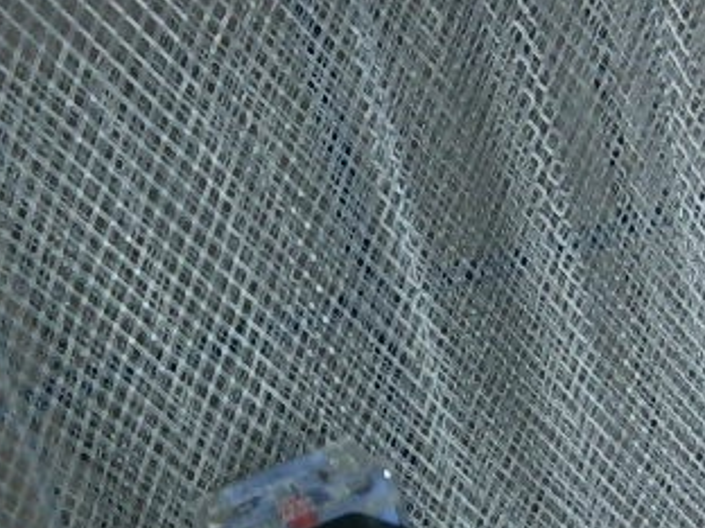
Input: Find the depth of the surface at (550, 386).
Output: 323 mm
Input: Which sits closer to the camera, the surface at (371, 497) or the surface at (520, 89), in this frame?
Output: the surface at (371, 497)
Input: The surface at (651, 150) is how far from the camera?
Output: 327 mm
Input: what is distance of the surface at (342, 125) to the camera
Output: 301 mm
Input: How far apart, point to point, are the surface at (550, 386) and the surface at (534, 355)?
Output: 11 mm
